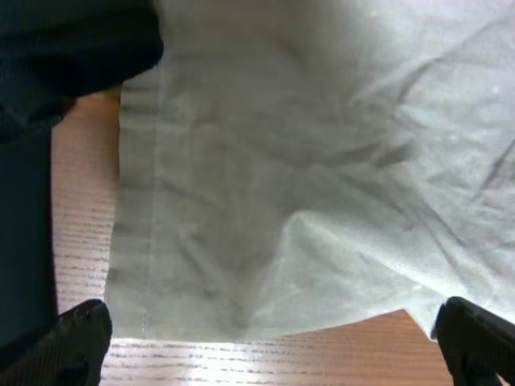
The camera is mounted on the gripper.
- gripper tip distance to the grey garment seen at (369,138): 14.4 cm
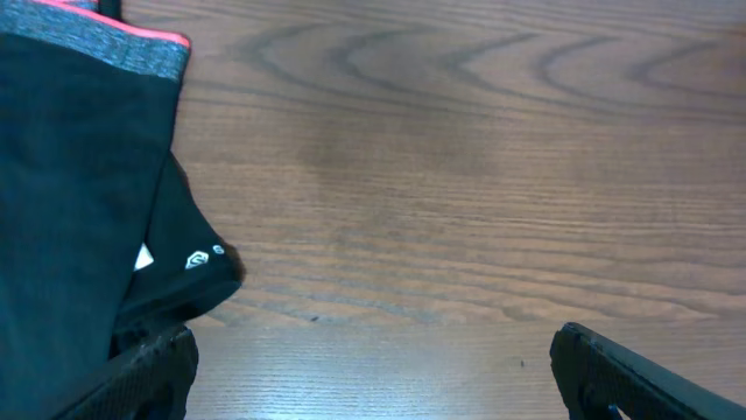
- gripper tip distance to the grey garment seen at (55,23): 40.4 cm
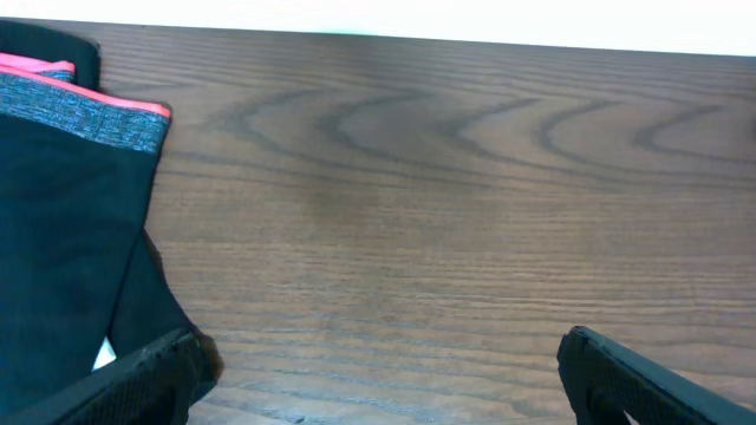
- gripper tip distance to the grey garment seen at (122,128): 32.9 cm
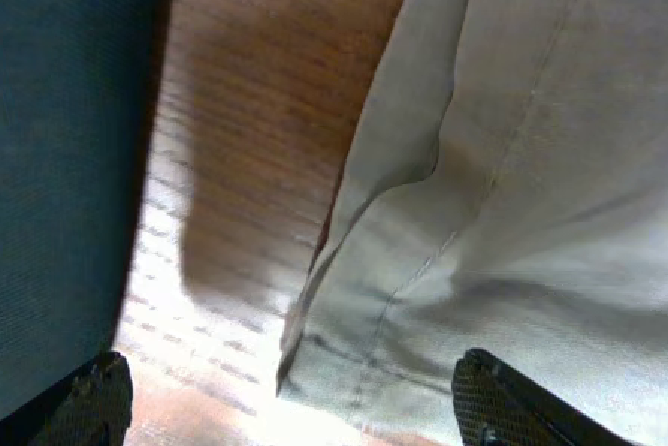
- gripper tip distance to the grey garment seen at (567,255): 6.9 cm
